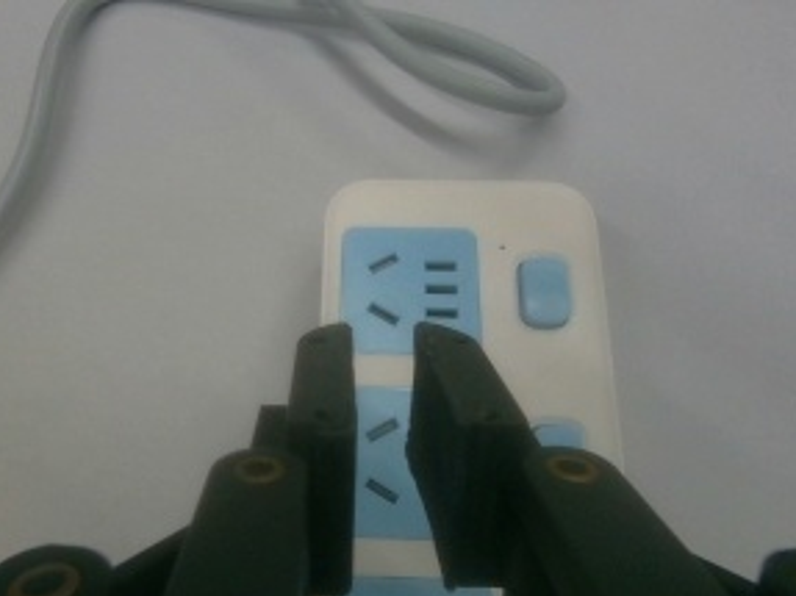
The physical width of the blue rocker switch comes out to 1.2 centimetres.
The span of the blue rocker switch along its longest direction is 1.8 centimetres.
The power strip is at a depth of 15.0 centimetres.
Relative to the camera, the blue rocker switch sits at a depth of 14.7 centimetres.
